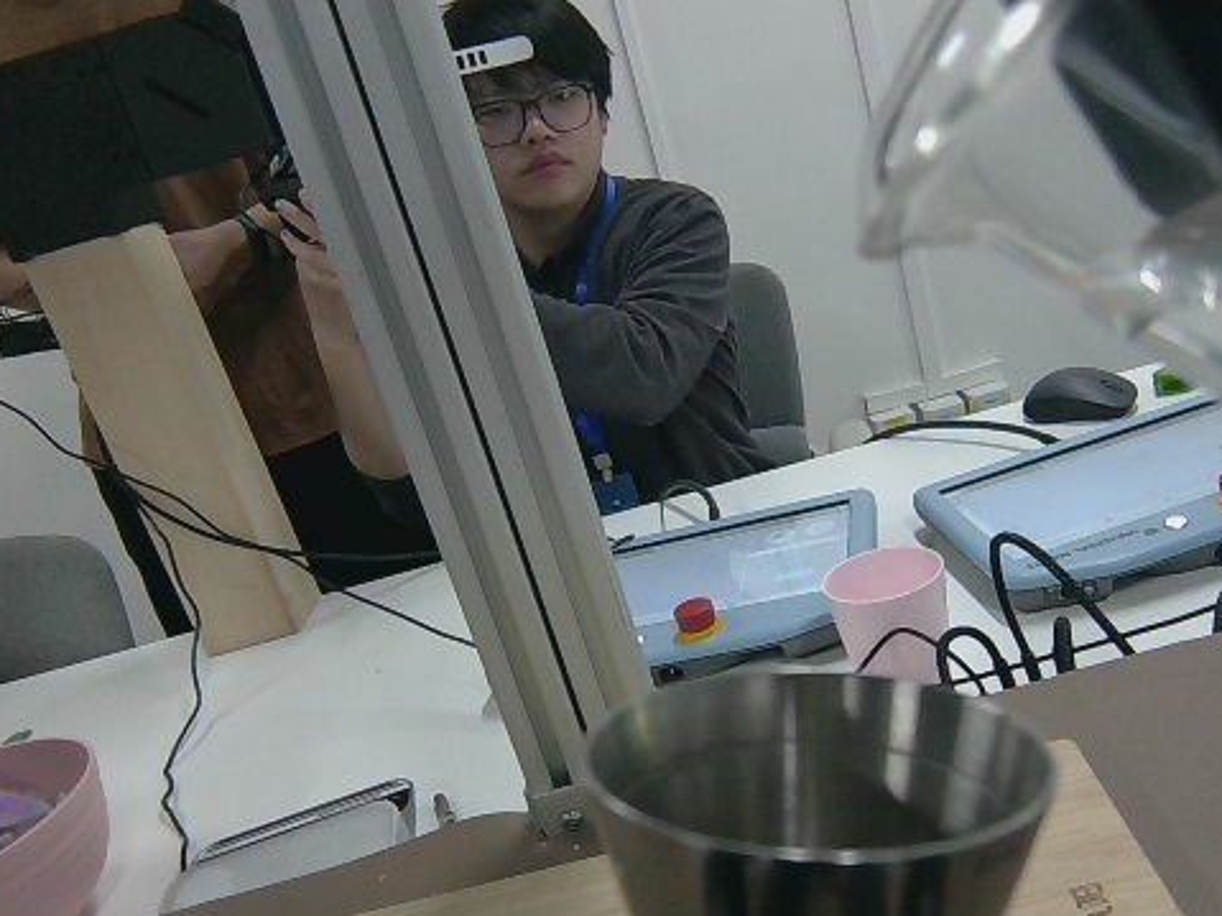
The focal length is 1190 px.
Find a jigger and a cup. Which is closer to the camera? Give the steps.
Jigger: pixel (815, 861), depth ≈ 9.2 cm
Cup: pixel (1093, 146), depth ≈ 12.3 cm
Compare the depths: 9.2 < 12.3
Closer to the camera: jigger
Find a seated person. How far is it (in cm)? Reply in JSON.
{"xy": [636, 304], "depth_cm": 118.9}
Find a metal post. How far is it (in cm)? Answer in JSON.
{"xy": [429, 378], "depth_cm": 44.4}
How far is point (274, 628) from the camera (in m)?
1.147
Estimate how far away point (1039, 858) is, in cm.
40.5
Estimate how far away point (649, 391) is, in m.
1.191
